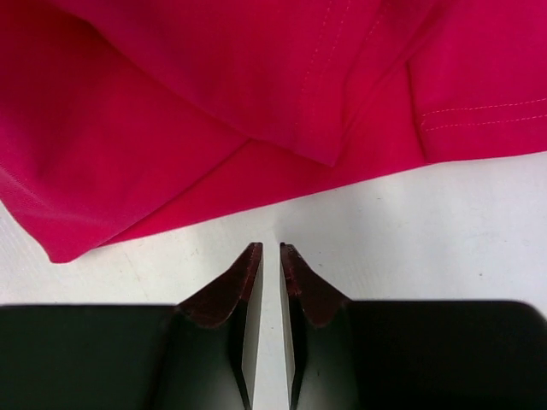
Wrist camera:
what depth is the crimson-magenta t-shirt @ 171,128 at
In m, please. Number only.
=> 0.144
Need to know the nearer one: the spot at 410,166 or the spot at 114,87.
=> spot at 114,87
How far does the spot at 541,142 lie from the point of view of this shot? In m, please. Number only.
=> 0.144
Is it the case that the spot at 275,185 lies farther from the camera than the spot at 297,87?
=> yes
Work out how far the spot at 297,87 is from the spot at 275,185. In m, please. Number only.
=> 0.047
